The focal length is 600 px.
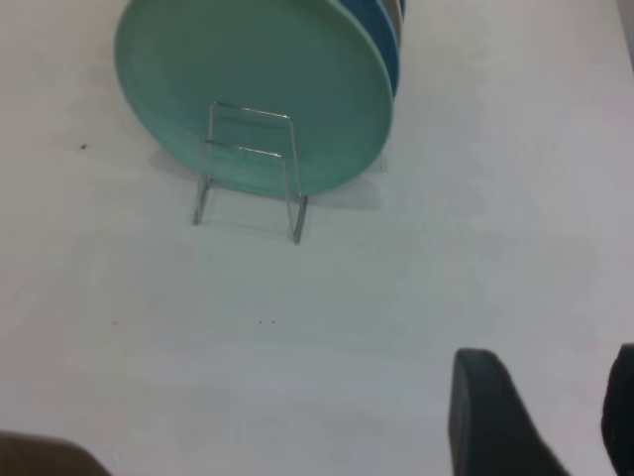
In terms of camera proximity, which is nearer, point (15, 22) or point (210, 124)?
point (210, 124)

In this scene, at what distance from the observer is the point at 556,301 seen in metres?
0.47

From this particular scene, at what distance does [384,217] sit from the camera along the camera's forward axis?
50.6 centimetres

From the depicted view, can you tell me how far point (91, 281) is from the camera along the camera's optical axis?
0.46 m

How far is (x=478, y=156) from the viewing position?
54.5 centimetres

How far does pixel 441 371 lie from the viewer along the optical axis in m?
0.44

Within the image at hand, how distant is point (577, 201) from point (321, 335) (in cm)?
25.7

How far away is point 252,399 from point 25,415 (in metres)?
0.15

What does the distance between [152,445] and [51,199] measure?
22.2 cm

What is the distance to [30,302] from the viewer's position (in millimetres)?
448

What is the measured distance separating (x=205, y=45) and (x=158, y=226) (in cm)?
15.2

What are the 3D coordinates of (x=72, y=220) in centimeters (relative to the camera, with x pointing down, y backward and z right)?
(-1.8, -48.7, -19.1)

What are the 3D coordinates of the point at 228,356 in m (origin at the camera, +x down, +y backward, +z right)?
(0.082, -0.435, -0.060)

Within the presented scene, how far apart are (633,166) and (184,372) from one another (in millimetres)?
430

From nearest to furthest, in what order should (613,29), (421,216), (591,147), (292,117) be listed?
1. (292,117)
2. (421,216)
3. (591,147)
4. (613,29)

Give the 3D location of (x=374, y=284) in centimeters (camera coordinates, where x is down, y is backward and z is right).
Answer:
(3.3, -47.2, 5.0)

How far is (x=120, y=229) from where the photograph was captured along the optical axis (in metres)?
0.48

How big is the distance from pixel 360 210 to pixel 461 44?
9.31 inches

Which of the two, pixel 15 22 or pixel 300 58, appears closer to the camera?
pixel 300 58

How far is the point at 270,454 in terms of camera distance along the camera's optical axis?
40.2 centimetres

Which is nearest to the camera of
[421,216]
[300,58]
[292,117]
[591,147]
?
[300,58]

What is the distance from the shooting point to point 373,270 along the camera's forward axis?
18.85 inches
